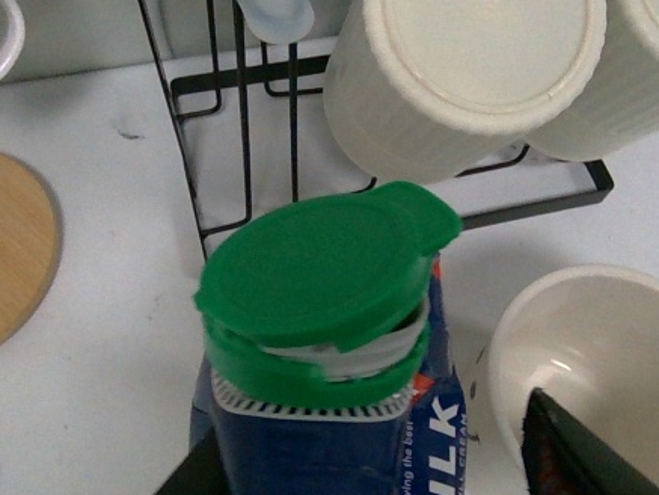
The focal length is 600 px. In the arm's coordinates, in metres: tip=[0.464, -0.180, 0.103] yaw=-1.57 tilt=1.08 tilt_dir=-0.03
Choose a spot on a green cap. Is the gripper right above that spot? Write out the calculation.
Green cap: pixel (320, 272)
Where the gripper would land: (381, 392)
Error right in the image ≈ -0.012 m
Error up in the image ≈ 0.002 m
Image right, in the arm's axes = (cos(yaw), sin(yaw)) = (cos(-1.57), sin(-1.57)) = (0.001, -1.000)
Image up, in the arm's axes = (-sin(yaw), cos(yaw)) = (1.000, 0.001)
Move = error right × image right + error up × image up = -0.012 × (0.001, -1.000) + 0.002 × (1.000, 0.001) = (0.002, 0.012) m
New position = tip + move = (0.464, -0.180) + (0.002, 0.012) = (0.466, -0.168) m
Length of the move = √(0.002² + 0.012²) = 0.012 m
Lined up (within 0.02 m)? 0.012 < 0.02, so yes
